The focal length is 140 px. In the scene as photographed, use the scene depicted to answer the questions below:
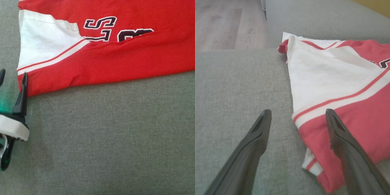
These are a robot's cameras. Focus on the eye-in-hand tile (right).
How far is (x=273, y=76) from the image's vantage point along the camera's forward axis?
185 millimetres

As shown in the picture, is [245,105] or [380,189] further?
[245,105]

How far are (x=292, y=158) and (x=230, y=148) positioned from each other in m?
0.05

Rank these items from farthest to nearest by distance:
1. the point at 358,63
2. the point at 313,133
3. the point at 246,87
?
the point at 358,63, the point at 246,87, the point at 313,133

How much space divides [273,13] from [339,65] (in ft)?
2.10

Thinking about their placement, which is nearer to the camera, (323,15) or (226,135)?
(226,135)

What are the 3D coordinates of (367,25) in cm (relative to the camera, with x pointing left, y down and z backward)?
(-26.8, -26.0, -49.0)

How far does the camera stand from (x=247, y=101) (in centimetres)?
14.9

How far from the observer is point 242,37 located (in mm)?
1188

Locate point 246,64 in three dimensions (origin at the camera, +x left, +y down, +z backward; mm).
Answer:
(68, -49, -211)

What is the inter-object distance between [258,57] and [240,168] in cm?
20.0

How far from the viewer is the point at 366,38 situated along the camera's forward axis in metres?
0.46

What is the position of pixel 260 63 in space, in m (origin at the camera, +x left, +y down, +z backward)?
(0.049, -0.052, -0.215)

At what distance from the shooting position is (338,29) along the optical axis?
0.45 m

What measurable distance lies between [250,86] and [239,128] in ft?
0.20

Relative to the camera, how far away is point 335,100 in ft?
0.45

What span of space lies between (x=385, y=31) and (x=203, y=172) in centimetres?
62.7

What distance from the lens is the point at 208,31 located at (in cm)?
125.0

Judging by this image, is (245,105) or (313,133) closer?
(313,133)

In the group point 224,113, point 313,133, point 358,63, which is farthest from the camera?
point 358,63

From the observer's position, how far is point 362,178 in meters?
0.06

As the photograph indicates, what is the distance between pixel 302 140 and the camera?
118mm

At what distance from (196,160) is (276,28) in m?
0.58
